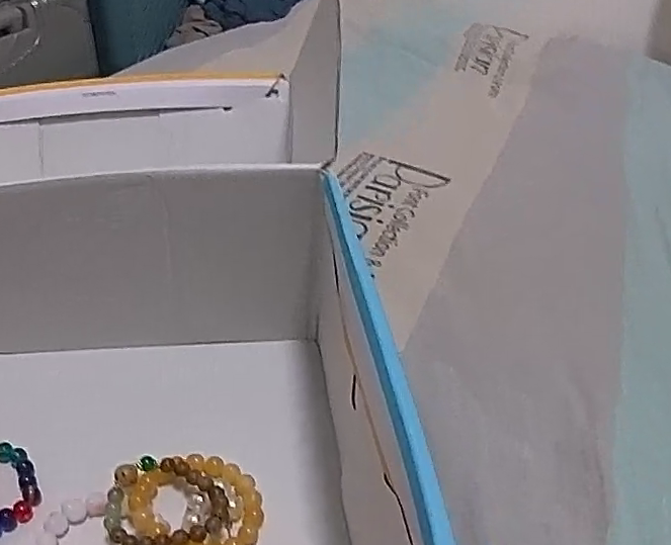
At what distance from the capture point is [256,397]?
34.9 centimetres

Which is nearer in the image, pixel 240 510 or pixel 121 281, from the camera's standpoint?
pixel 240 510

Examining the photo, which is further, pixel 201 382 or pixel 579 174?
pixel 579 174

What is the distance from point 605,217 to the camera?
1.935ft

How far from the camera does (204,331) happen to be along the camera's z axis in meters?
0.377

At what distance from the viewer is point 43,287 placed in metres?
0.340

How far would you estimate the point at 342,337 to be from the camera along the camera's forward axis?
0.955 feet

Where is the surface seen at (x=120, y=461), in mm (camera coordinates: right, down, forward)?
(-112, 99, 304)

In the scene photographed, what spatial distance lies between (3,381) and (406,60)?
2.561 feet

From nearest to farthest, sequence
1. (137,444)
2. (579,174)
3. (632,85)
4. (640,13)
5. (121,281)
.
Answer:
(137,444)
(121,281)
(579,174)
(632,85)
(640,13)

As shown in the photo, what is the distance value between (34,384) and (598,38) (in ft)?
3.873

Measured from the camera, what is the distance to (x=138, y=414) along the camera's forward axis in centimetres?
33.2

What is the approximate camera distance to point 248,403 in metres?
0.345

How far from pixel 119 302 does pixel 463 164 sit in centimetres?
42.1

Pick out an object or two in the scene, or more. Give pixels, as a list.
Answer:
- yellow bead bracelet (206, 513)
- pale pink bead bracelet (54, 542)

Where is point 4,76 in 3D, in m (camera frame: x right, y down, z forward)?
(-0.458, -0.305, 0.784)

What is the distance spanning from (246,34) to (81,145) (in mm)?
616

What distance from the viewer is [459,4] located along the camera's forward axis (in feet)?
3.780
